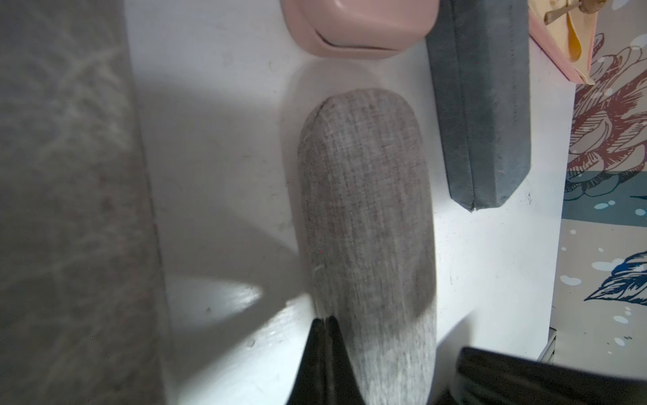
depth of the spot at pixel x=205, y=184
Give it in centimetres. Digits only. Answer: 8.1
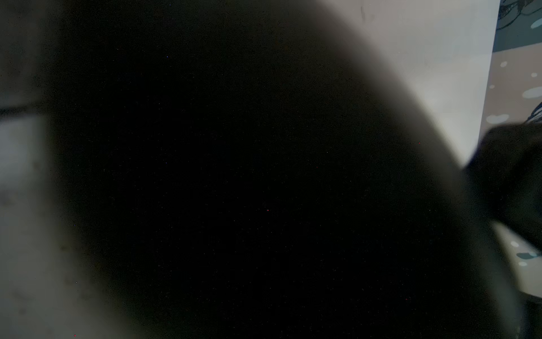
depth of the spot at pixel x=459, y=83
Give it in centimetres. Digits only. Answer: 23.6
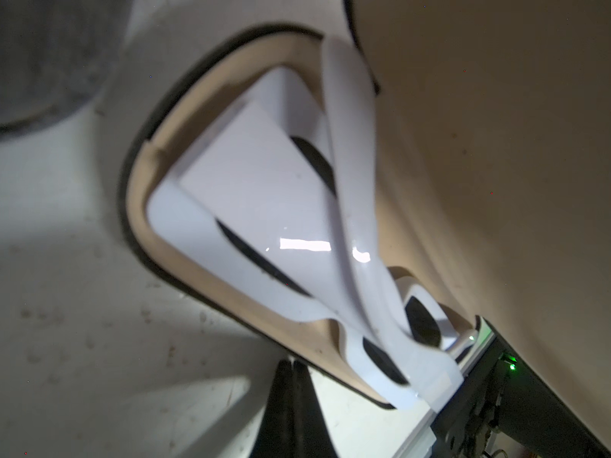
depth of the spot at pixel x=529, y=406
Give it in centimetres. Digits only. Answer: 22.3
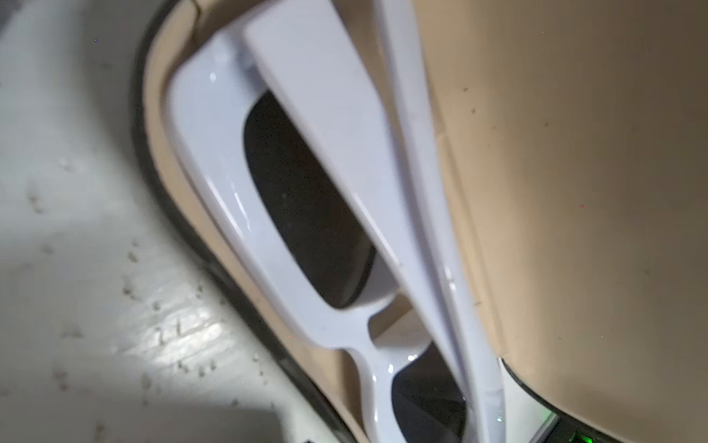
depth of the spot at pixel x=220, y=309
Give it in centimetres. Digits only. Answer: 7.7
